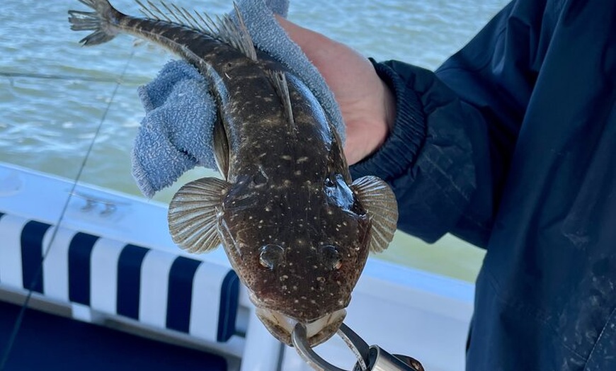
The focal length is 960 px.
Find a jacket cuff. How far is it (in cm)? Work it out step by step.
Position in the image: (399, 133)
Endpoints: (386, 180), (403, 81)
Apparent size = sqrt((403 - 386)^2 + (180 - 81)^2) = 100 px
True size ≈ 8.5 cm
Distance = focal length * true size / apparent size = 960 * 8.5 / 100 = 81.6 cm
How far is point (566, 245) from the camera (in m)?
0.77
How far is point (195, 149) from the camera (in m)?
0.71
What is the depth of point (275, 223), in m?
0.61
